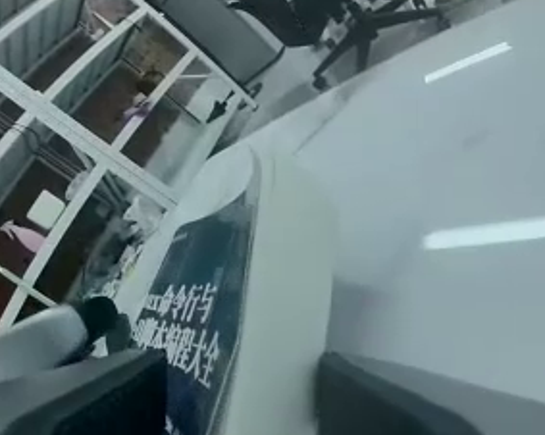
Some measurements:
Looking through the camera, the spot at pixel (476,185) is about 13 centimeters away.
In this image, the depth of the spot at pixel (368,174) is roughly 19 centimeters.
The scene depth at the spot at pixel (228,156) is 42 centimeters.
From the lens, the spot at pixel (189,116) is about 229 centimeters away.
Seen from the camera, the spot at pixel (91,251) lies at a depth of 166 centimeters.
The scene depth at the spot at pixel (2,112) is 129 centimeters.
